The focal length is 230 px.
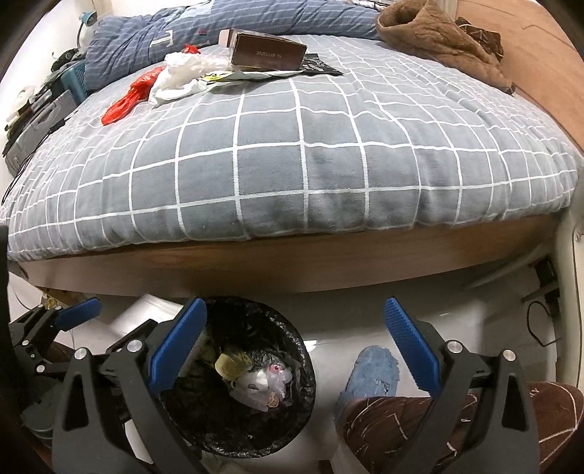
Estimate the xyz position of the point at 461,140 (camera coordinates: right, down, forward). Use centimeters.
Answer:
(16.1, -9.6, 16.1)

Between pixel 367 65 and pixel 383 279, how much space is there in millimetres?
366

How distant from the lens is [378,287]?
0.599 metres

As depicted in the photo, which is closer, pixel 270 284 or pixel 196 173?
pixel 196 173

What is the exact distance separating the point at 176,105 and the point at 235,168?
159 mm

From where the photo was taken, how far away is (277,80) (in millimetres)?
204

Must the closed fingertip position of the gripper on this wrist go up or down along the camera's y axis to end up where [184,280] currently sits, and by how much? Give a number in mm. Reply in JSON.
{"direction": "down", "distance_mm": 26}

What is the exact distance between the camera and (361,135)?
0.160 m

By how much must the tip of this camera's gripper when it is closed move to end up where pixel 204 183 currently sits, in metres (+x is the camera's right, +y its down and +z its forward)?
(-0.068, -0.076, 0.022)

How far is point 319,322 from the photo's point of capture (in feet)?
1.824

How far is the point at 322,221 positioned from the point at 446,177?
0.117 metres

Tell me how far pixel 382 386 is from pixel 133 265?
0.550 meters

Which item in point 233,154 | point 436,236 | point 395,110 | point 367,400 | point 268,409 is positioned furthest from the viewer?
point 268,409

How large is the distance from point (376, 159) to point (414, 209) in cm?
5.4

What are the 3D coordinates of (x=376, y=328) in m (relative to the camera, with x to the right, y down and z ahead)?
(0.210, 0.241, 0.537)

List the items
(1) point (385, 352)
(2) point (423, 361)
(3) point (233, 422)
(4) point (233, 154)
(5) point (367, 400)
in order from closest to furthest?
1. (2) point (423, 361)
2. (4) point (233, 154)
3. (3) point (233, 422)
4. (5) point (367, 400)
5. (1) point (385, 352)

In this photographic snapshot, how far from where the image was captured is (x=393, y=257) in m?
0.274

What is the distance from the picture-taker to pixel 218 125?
0.156 meters

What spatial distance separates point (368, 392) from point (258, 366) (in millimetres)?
270

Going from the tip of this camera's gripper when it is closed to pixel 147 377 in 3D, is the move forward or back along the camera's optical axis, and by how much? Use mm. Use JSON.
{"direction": "back", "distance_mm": 78}

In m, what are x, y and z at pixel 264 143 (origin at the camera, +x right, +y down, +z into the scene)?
(-0.024, -0.068, 0.152)

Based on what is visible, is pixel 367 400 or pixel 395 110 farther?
pixel 367 400

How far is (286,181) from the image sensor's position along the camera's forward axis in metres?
0.156

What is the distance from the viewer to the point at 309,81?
204 millimetres

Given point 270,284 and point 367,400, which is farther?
point 367,400

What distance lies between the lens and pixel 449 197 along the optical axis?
0.163 m

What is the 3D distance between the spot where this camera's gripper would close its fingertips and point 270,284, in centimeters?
19.4
